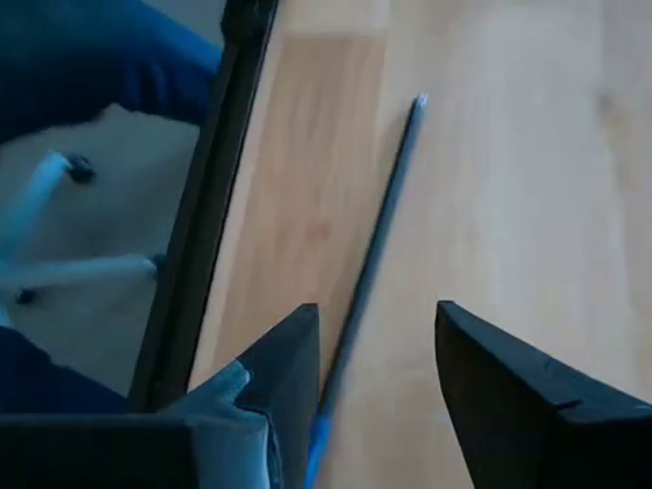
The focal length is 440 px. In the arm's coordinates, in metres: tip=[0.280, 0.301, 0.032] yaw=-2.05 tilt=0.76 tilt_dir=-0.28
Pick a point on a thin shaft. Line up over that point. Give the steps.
Thin shaft: at (374, 251)
Spot straight below the gripper: (393, 345)
Gap right in the image: about -0.005 m
Gap up in the image: about 0.033 m
Image right, in the arm's axes = (cos(yaw), sin(yaw)) = (cos(-2.05), sin(-2.05)) = (-0.461, -0.887)
Image up, in the arm's axes = (-sin(yaw), cos(yaw)) = (0.887, -0.461)
Move = gap right * image right + gap up * image up = -0.005 * (-0.461, -0.887) + 0.033 * (0.887, -0.461) = (0.032, -0.011) m
Goal = tip + move = (0.280, 0.301) + (0.032, -0.011) = (0.312, 0.290) m
Length of the move = sqrt(0.032^2 + (-0.011)^2) = 0.034 m
Lined up already (within 0.02 m)? 0.034 >= 0.02, so no
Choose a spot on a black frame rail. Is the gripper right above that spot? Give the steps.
Black frame rail: at (201, 204)
Spot straight below the gripper: (393, 345)
Gap right in the image: about -0.073 m
Gap up in the image: about 0.057 m
Image right, in the arm's axes = (cos(yaw), sin(yaw)) = (cos(-2.05), sin(-2.05)) = (-0.461, -0.887)
Image up, in the arm's axes = (-sin(yaw), cos(yaw)) = (0.887, -0.461)
Move = gap right * image right + gap up * image up = -0.073 * (-0.461, -0.887) + 0.057 * (0.887, -0.461) = (0.084, 0.038) m
Goal = tip + move = (0.280, 0.301) + (0.084, 0.038) = (0.364, 0.339) m
Length of the move = sqrt(0.084^2 + 0.038^2) = 0.092 m
Lined up (within 0.02 m)? 0.092 >= 0.02, so no
